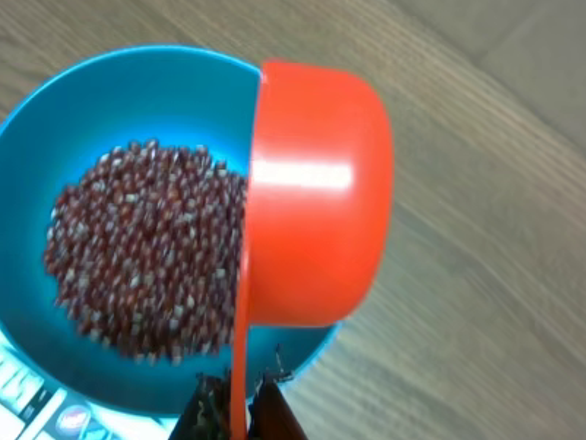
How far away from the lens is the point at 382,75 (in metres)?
0.387

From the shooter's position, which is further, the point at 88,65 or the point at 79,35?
the point at 79,35

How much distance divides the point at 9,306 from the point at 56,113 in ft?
0.299

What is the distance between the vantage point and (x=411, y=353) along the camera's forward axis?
322 millimetres

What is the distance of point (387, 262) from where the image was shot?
338 millimetres

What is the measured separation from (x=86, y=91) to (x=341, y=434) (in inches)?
9.58

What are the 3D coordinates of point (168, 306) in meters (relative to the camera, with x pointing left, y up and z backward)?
(0.064, -0.044, -0.237)

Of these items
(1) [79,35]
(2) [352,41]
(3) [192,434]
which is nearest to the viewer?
(3) [192,434]

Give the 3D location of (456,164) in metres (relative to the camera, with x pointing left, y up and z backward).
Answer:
(-0.125, 0.043, -0.381)

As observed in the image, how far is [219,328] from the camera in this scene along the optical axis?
0.242 metres

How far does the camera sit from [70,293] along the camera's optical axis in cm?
22.4

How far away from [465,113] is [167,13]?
24.7 centimetres

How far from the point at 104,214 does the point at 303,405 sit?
16.5 centimetres

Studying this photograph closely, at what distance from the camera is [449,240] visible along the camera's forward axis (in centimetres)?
35.8

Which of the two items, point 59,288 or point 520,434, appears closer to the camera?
point 59,288

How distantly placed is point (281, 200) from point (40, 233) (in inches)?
7.07

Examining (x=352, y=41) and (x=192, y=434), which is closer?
(x=192, y=434)

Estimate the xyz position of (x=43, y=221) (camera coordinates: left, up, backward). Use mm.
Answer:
(126, -1, -228)

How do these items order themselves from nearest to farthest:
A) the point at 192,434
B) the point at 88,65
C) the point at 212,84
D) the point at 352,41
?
the point at 192,434
the point at 88,65
the point at 212,84
the point at 352,41

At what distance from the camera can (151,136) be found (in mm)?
263

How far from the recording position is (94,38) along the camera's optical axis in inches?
12.81

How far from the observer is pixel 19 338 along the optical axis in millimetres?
172

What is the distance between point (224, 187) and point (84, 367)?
0.118 meters
